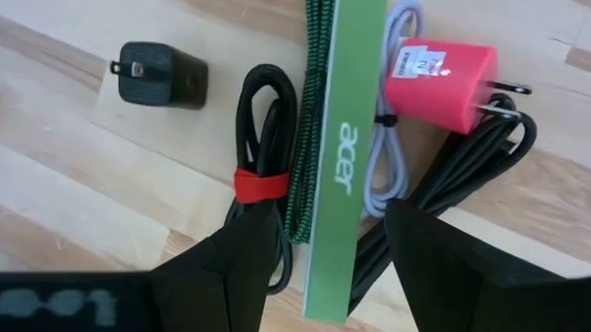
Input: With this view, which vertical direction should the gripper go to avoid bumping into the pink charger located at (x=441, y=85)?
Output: Down.
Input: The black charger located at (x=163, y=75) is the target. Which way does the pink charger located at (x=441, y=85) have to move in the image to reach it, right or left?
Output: Left.
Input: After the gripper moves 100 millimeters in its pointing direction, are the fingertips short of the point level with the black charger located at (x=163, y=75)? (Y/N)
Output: N.
